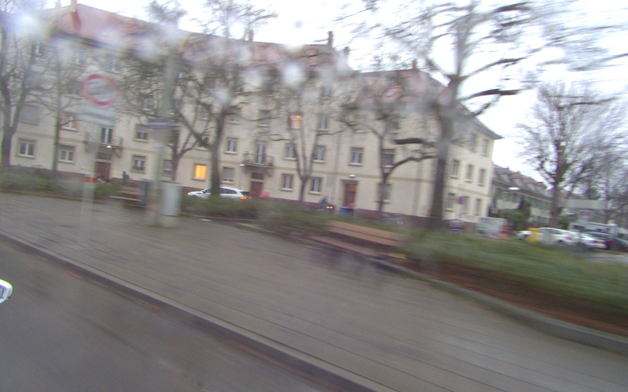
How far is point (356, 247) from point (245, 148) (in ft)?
91.1

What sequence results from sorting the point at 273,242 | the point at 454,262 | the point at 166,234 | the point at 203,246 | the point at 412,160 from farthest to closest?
1. the point at 412,160
2. the point at 273,242
3. the point at 166,234
4. the point at 203,246
5. the point at 454,262

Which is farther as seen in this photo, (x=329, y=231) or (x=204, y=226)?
(x=204, y=226)

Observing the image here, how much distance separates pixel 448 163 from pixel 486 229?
63.7 feet

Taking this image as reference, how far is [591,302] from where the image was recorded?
4613 millimetres

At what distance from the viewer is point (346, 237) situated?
8027 millimetres

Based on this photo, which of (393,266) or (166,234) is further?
(166,234)

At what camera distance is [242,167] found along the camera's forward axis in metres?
30.6

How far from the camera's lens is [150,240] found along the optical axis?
7.35 metres

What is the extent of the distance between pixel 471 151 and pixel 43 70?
32.9m

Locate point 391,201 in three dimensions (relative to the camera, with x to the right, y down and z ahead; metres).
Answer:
(6.70, -0.32, 28.62)

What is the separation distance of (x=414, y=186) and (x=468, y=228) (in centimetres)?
931

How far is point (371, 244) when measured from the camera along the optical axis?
7.83m

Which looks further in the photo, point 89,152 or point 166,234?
point 89,152

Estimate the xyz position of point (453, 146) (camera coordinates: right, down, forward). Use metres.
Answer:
(4.83, -1.98, 11.31)

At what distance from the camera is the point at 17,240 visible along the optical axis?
614cm

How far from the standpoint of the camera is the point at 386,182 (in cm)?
2490

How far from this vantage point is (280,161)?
32630 mm

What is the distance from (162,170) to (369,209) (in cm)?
2239

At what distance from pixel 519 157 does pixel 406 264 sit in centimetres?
4045

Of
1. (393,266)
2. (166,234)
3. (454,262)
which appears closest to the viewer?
(454,262)

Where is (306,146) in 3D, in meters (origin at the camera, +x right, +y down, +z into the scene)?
(-0.84, -5.52, 31.95)

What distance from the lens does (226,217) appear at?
42.0ft
